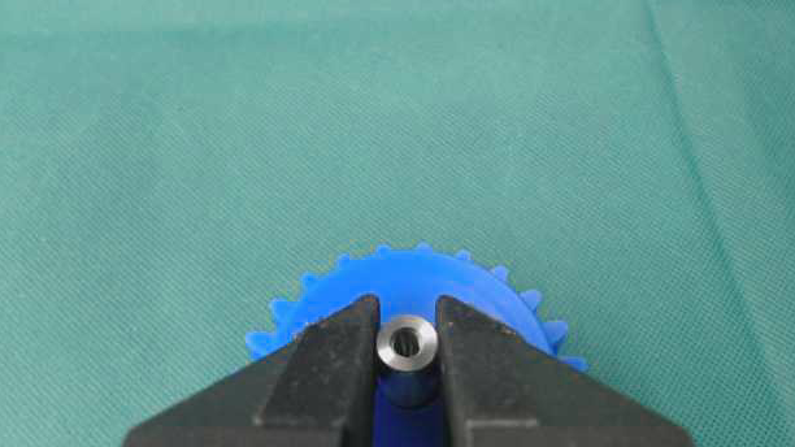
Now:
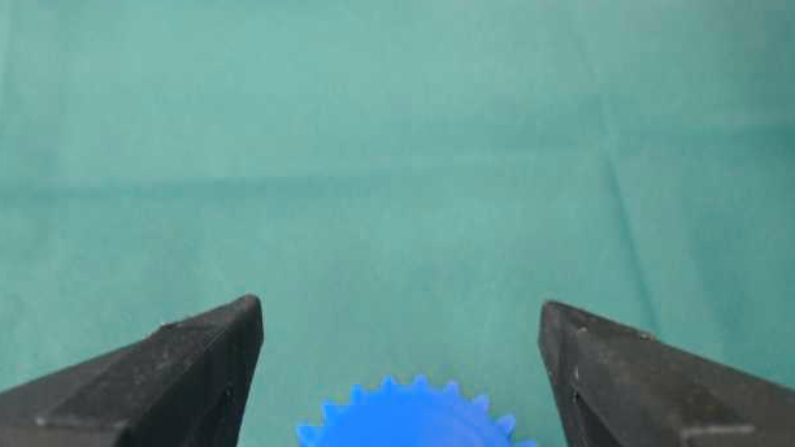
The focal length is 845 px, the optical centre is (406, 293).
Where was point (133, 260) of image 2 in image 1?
[79, 117]
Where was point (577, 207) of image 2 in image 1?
[610, 58]
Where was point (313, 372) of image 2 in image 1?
[295, 244]
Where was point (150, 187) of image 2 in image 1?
[101, 35]
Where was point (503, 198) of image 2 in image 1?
[522, 47]
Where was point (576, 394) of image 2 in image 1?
on the gripper
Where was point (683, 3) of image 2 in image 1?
out of view
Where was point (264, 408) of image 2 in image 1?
[235, 285]
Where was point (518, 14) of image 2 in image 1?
out of view
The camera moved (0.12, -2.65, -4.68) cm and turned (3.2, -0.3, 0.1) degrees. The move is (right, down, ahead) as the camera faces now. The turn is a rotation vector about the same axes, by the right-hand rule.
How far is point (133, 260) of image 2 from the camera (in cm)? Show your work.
Match in image 1: (79, 117)
Lens distortion: small
With the camera's turn undone = (79, 117) rotated by (-3.2, 0.3, -0.1) degrees = (87, 167)
Disparity in y = 167 - 260 = -93 px
Pixels from centre = 167 - 293 = -126 px
Depth = (focal length · move down - pixels from centre · move ahead) / disparity = (845 · (-2.65) - (-126) · (-4.68)) / (-93) = (-2239.25 - 589.68) / (-93) = -2828.93 / (-93) = 30.4 cm
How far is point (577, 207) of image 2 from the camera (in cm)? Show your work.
Match in image 1: (610, 58)
Lens distortion: small
With the camera's turn undone = (610, 58) rotated by (-3.2, 0.3, -0.1) degrees = (611, 108)
Disparity in y = 108 - 207 = -99 px
Pixels from centre = 108 - 293 = -185 px
Depth = (focal length · move down - pixels from centre · move ahead) / disparity = (845 · (-2.65) - (-185) · (-4.68)) / (-99) = (-2239.25 - 865.8) / (-99) = -3105.05 / (-99) = 31.4 cm
